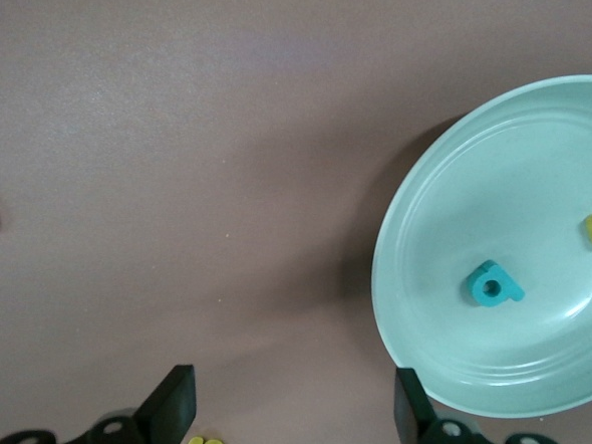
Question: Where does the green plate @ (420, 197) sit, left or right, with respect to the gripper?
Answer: Right

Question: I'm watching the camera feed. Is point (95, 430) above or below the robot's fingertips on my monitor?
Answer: Below

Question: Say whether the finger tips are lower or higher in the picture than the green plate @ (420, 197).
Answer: Lower

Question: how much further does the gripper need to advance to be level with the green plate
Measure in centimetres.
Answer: About 5.4 centimeters

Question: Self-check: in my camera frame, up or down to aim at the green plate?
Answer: Up

